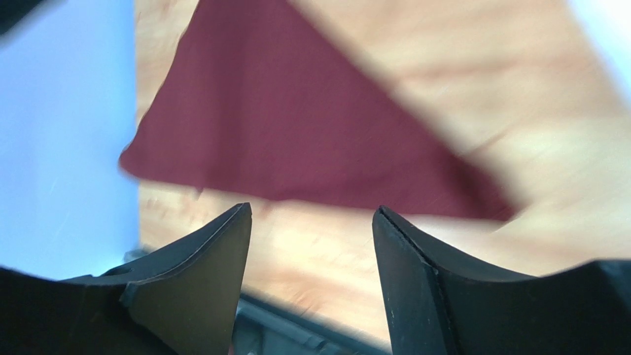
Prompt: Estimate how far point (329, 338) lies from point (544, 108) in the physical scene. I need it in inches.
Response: 12.0 in

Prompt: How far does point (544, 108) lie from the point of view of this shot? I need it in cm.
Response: 23.6 cm

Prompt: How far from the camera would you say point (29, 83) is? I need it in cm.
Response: 51.4 cm

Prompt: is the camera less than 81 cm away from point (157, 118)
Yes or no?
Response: yes

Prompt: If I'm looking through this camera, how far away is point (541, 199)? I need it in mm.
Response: 239 mm

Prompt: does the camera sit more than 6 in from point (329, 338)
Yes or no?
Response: yes

